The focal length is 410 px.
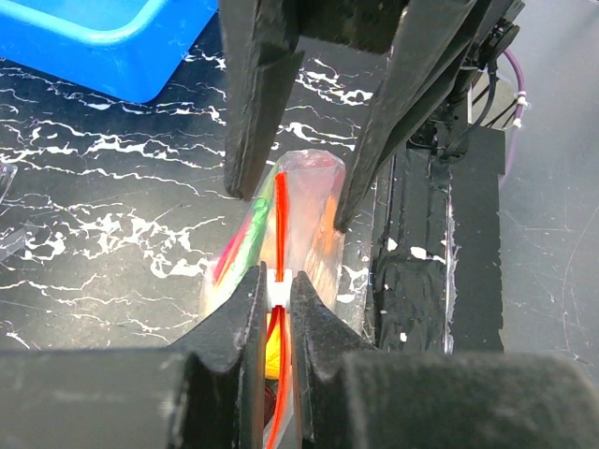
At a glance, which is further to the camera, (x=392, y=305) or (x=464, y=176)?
(x=464, y=176)

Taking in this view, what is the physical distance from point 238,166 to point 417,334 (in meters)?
0.310

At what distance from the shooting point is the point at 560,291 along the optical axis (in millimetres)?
415

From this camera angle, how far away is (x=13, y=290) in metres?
0.376

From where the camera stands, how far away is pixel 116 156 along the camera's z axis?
44.7cm

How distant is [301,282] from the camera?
0.418ft

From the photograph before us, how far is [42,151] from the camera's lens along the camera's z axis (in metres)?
0.444

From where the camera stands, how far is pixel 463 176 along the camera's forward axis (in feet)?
1.517

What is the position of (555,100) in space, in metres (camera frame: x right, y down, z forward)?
(0.325, -0.158, 0.523)

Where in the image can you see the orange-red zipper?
(280, 220)

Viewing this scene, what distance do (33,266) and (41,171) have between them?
0.365ft

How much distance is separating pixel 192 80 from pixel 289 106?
0.415 ft

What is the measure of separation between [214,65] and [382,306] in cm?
35.7

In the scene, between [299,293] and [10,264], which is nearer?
[299,293]

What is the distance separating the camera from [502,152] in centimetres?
48.1

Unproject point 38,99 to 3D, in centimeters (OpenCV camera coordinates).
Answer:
(-31.4, -15.1, 47.3)

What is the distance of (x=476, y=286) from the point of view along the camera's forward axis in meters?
0.408
